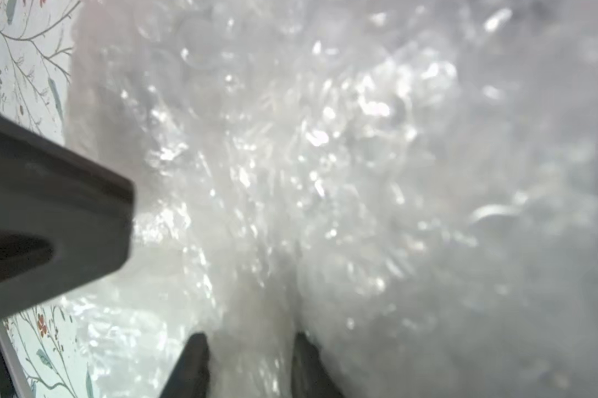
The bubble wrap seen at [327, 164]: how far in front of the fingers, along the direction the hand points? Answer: 0.02 m
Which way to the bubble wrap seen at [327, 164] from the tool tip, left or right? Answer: Right
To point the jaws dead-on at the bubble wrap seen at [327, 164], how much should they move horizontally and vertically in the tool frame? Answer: 0.02 m right, 0.04 m up
